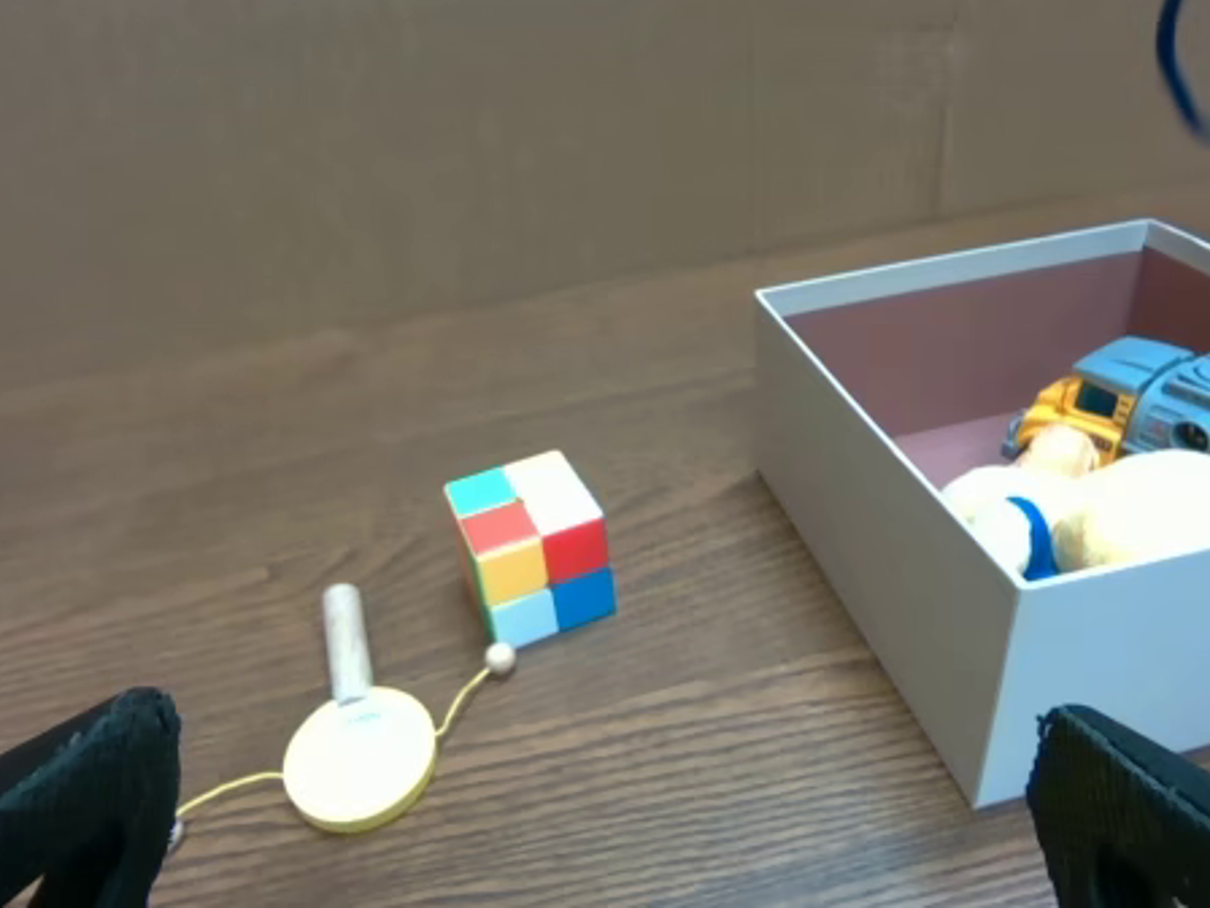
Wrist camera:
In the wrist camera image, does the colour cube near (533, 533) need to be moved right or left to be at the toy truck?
right
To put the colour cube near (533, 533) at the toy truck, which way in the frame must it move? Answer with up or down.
up
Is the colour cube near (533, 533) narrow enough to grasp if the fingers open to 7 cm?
Yes.
